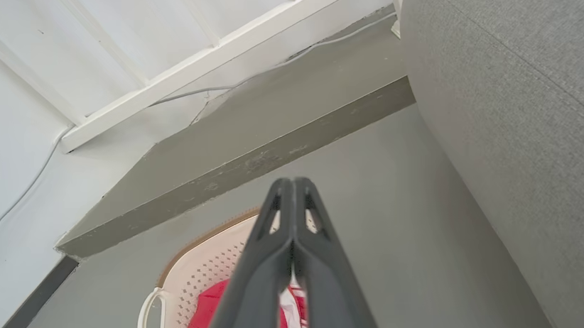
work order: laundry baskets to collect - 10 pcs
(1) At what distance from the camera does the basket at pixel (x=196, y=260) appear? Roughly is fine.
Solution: 551 millimeters
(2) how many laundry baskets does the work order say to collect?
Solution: 10 pcs
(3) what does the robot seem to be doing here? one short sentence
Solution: it seems to be reaching over a laundry basket, maybe to put in or take out some clothes.
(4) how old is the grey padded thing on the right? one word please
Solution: unknown
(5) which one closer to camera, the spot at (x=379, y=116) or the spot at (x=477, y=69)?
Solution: The spot at (x=477, y=69)
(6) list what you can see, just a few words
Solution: gripper, basket, red cloth, grey upholstered furniture, cable, ledge, floor
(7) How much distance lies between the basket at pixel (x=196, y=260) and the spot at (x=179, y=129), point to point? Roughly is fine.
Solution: 593 millimeters
